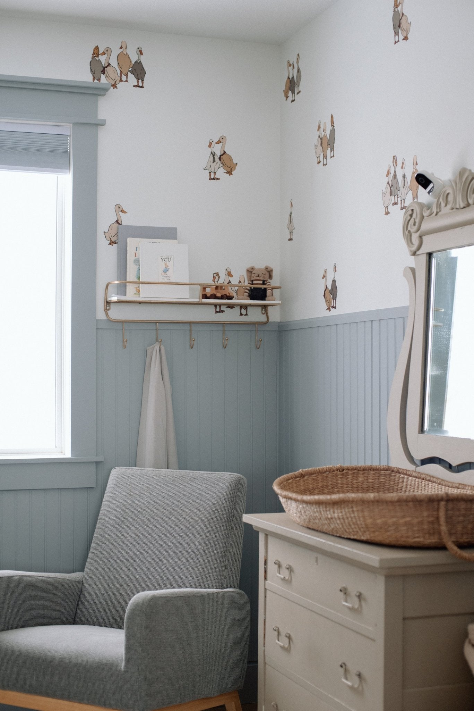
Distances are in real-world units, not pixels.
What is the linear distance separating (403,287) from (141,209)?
121 cm

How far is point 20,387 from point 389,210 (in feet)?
5.14

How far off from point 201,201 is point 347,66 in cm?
79

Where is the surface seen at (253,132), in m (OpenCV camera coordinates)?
(0.07, -0.93, 2.97)

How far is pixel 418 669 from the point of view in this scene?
4.57ft

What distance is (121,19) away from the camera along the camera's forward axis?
273 cm

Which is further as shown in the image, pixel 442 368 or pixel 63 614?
pixel 63 614

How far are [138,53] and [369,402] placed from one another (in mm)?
1665

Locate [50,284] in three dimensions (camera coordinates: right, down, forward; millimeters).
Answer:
(-746, -282, 2852)

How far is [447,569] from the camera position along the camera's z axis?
4.59ft

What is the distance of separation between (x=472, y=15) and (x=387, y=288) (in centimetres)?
76

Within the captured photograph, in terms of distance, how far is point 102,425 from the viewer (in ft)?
9.06

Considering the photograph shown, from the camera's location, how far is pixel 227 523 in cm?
237

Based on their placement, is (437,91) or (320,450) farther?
(320,450)

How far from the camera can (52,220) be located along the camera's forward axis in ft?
9.36

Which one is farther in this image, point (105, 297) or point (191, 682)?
point (105, 297)

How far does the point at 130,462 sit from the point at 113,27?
170 cm

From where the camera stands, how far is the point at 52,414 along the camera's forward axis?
111 inches

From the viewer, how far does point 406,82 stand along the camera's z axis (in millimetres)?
2055

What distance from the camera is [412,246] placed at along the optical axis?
191cm

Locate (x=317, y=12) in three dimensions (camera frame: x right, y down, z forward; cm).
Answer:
(30, -127, 264)
